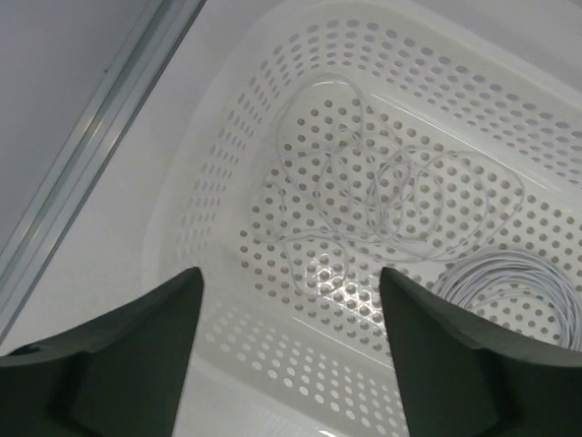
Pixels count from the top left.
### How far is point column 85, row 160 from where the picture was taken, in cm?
32.4 centimeters

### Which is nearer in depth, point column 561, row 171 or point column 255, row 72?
point column 255, row 72

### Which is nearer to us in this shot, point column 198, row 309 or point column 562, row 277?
point column 198, row 309

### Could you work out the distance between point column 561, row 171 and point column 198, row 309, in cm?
27.7 centimeters

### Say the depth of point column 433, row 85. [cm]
26.0 centimeters

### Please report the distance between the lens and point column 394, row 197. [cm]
29.9 centimeters

